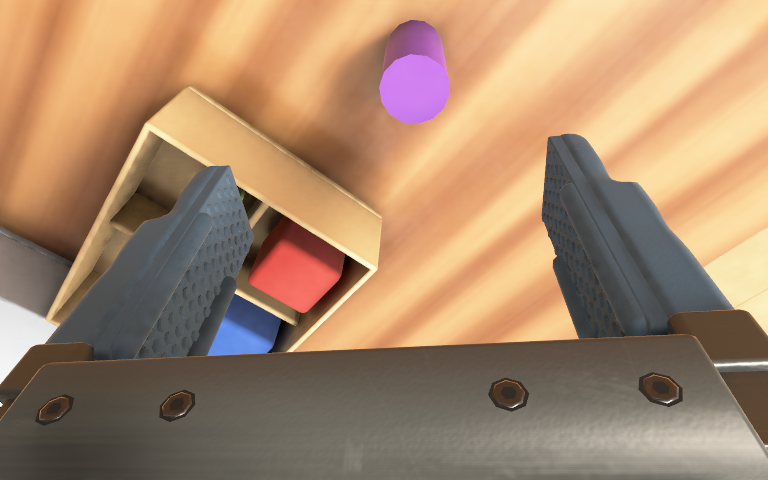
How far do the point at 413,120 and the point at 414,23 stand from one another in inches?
2.13

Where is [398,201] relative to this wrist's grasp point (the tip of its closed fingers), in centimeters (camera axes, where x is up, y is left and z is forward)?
(0.6, -0.7, 11.9)

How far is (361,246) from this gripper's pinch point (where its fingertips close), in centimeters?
9.1

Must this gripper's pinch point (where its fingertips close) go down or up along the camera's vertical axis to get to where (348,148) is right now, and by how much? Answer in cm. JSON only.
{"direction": "up", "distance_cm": 3.2}

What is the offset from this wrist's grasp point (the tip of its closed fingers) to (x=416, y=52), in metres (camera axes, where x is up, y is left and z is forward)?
(0.052, -0.010, 0.022)

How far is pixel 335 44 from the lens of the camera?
8.82 inches

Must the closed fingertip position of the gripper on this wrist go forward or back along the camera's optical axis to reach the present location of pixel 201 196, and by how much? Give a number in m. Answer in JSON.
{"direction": "back", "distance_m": 0.018}

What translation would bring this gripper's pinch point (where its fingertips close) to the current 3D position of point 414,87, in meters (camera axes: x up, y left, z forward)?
(0.041, -0.010, 0.026)

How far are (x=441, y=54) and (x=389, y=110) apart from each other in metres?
0.032

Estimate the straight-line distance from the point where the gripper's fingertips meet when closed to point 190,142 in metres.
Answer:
0.104

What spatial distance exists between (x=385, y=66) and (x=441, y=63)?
2.1cm

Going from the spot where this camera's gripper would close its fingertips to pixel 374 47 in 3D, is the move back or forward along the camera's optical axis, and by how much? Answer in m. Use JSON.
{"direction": "forward", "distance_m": 0.071}

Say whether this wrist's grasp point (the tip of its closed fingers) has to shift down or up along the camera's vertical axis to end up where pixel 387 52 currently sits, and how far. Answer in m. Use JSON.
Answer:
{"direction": "up", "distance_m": 0.060}

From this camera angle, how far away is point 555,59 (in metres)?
0.223

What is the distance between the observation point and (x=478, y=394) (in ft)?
0.199

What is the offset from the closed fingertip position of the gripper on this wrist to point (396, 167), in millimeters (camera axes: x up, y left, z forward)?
(23, -5, 107)

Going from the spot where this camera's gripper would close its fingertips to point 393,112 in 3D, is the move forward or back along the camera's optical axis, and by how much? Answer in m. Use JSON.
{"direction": "forward", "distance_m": 0.032}

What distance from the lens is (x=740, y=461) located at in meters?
0.050

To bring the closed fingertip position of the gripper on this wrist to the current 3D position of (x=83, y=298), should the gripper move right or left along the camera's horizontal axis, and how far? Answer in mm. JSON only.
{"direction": "left", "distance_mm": 65}

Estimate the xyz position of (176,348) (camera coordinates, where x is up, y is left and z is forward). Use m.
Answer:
(-0.025, 0.048, 0.111)
